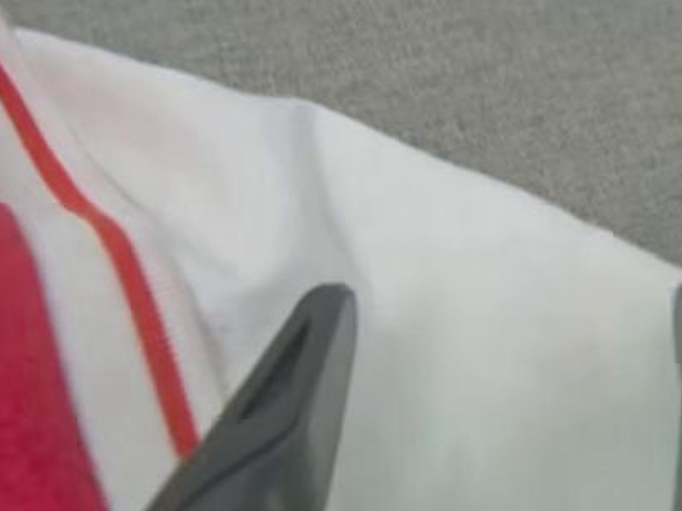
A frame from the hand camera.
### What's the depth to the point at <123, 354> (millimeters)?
Roughly 131 millimeters

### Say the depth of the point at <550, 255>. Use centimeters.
Roughly 14.2 centimeters

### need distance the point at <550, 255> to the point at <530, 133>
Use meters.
Roughly 0.032 meters

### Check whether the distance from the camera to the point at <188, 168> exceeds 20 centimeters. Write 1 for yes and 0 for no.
0

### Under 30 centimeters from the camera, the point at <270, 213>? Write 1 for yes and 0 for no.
1

